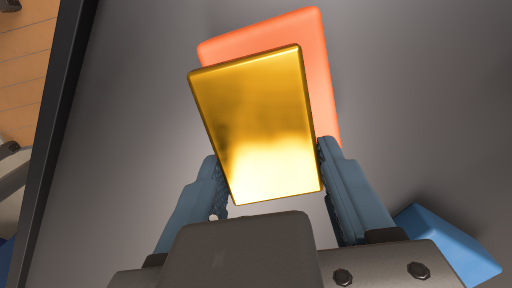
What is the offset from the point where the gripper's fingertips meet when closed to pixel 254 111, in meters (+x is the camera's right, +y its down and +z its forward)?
(-0.010, -0.030, -0.028)

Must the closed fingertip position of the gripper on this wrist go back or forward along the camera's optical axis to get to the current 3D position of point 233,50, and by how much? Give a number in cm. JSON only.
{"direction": "forward", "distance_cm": 3.1}

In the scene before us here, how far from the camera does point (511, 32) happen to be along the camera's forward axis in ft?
0.717

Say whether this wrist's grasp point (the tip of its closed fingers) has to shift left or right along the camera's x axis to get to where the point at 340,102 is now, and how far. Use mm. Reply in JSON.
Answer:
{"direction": "right", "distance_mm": 80}

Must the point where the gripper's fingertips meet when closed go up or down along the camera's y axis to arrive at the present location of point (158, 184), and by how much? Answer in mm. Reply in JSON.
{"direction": "down", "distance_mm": 41}

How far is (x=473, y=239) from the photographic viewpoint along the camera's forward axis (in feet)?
1.082

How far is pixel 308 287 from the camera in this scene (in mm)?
39

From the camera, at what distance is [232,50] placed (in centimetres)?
18.9

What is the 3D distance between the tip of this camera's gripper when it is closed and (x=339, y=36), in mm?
149

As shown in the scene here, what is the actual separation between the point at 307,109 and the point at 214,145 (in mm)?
56

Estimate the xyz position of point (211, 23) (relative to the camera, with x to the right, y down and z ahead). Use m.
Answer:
(-0.041, -0.112, 0.225)

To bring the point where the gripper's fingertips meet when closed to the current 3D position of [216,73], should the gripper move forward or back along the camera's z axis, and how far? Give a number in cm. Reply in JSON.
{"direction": "back", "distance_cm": 3.7}

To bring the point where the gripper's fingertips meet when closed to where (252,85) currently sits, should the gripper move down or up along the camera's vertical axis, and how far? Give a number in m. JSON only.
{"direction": "up", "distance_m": 0.043}

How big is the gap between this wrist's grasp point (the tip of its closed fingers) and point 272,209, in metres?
0.193

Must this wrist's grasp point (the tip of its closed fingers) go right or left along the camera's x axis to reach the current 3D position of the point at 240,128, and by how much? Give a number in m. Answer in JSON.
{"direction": "left", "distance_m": 0.018}

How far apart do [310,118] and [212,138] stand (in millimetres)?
56

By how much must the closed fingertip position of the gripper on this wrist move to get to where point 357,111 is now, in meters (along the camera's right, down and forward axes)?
(0.100, -0.048, 0.103)

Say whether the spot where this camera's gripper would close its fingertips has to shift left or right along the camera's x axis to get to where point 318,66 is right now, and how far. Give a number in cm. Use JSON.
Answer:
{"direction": "right", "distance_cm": 4.0}

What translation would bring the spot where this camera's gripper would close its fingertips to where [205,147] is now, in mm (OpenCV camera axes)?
(-70, -9, 133)

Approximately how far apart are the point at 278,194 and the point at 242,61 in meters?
0.083
